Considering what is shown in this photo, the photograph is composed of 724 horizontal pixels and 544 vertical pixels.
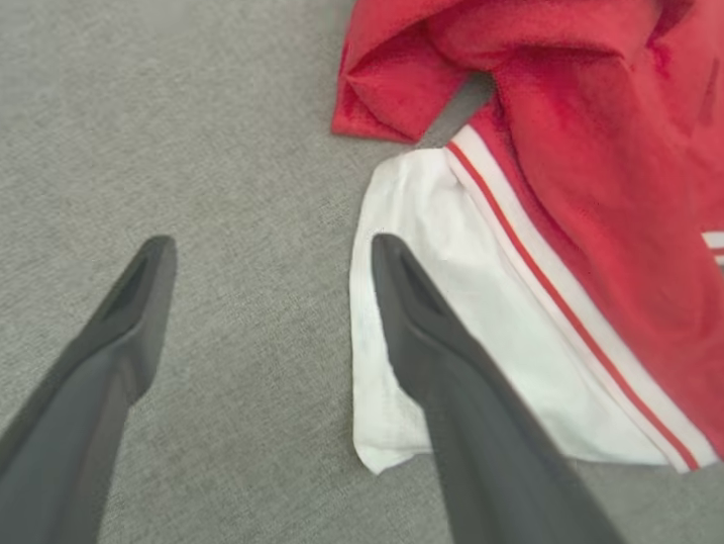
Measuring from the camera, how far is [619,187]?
206 mm

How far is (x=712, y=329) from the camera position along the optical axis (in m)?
0.21

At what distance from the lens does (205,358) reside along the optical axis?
0.654 feet

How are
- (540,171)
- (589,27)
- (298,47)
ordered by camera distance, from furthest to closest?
(298,47), (540,171), (589,27)

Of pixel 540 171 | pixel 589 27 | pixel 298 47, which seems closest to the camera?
pixel 589 27

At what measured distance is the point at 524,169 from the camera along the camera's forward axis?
8.57 inches

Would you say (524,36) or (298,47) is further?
(298,47)

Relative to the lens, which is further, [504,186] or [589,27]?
[504,186]

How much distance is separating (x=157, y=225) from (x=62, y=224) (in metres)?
0.04

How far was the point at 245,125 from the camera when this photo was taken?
0.22m

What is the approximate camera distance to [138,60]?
8.69 inches

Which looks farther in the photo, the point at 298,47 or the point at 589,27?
the point at 298,47

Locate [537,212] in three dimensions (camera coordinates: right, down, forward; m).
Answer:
(0.071, -0.025, 0.222)

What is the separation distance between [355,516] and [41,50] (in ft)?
0.86

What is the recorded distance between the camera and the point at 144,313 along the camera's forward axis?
77 mm

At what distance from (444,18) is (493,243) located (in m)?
0.09

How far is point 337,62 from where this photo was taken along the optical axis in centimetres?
23.7

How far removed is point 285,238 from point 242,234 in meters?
0.02

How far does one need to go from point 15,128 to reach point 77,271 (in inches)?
3.21

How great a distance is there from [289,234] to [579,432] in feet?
0.46

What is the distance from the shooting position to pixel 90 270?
19.6 cm

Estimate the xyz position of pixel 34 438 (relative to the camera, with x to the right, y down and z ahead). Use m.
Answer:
(-0.040, 0.021, 0.056)

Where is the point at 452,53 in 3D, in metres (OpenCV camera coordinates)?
(0.038, -0.092, 0.211)
